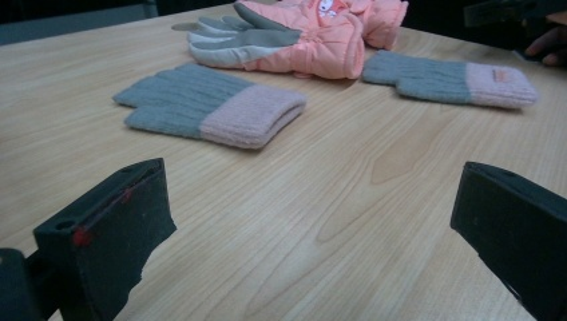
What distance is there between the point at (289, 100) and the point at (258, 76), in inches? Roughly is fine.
Approximately 4in.
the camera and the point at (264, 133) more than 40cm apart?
No
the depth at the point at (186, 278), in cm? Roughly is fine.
It's about 13cm away.
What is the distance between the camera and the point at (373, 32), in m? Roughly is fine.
About 0.36m from the camera.
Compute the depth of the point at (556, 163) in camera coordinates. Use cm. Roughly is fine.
Somewhere near 21cm.
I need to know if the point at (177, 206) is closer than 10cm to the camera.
No
